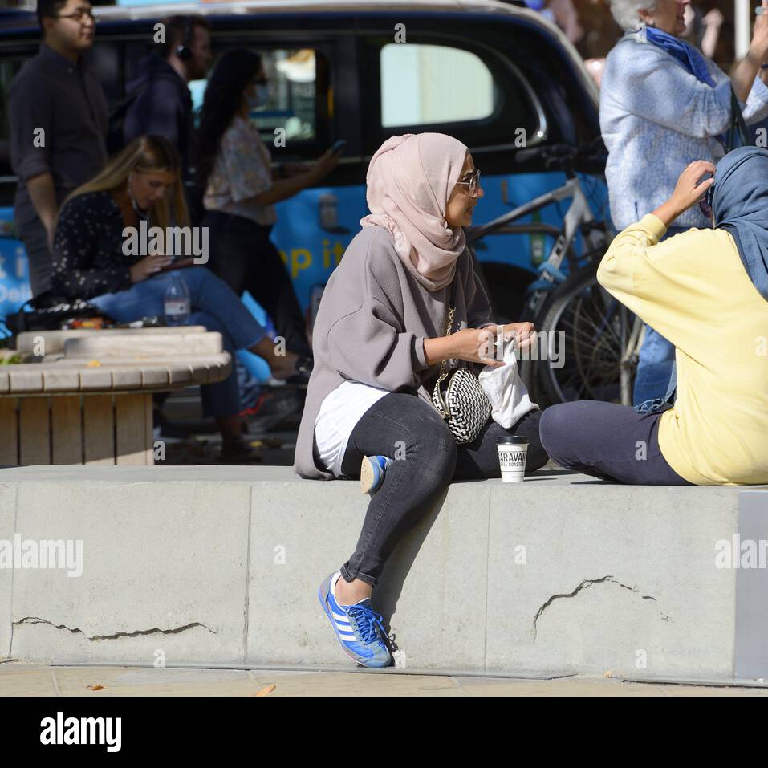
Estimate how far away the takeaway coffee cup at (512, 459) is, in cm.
896.9
